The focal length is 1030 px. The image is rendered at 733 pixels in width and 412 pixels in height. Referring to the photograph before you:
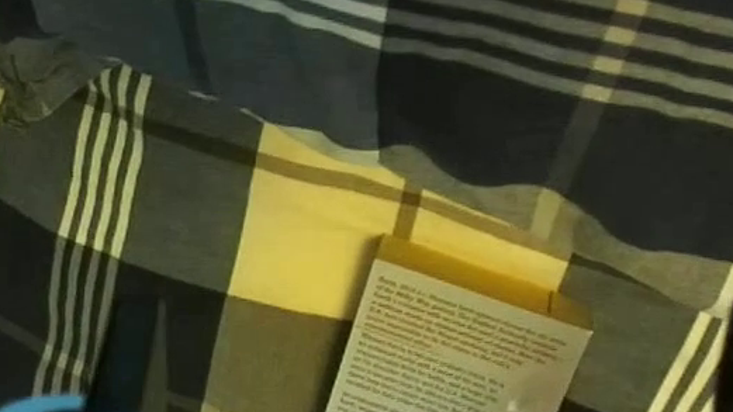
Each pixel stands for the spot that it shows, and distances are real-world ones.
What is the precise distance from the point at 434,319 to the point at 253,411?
0.123 m

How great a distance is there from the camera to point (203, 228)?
1.719 feet

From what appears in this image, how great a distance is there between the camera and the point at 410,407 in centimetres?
52.1

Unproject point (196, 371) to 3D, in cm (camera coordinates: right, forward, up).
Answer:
(-9.4, 55.7, -9.1)

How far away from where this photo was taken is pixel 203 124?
0.499m

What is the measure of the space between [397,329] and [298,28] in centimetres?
19.5

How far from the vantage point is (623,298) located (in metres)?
0.494

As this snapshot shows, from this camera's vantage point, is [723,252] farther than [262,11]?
Yes

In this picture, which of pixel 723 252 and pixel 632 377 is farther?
pixel 632 377

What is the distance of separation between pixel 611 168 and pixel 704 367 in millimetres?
166

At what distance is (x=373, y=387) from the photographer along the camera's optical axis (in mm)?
523

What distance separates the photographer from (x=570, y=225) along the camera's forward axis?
411 mm

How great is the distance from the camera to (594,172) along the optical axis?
0.379 meters

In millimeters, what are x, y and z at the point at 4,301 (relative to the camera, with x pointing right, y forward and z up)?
(-210, 577, -56)

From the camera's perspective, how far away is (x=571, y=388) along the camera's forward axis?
1.711 ft

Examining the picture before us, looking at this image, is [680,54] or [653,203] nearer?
[680,54]

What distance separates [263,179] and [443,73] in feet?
0.547

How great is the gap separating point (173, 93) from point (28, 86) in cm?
7.0

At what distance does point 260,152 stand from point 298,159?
1.9 centimetres

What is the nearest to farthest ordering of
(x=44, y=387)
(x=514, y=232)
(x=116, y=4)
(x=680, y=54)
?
(x=680, y=54) < (x=116, y=4) < (x=514, y=232) < (x=44, y=387)

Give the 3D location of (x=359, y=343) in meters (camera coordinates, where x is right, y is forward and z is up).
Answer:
(-0.004, 0.517, -0.069)

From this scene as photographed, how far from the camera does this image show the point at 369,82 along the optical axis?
37.2cm

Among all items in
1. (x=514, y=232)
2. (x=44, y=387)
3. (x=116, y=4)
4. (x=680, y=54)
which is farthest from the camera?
(x=44, y=387)
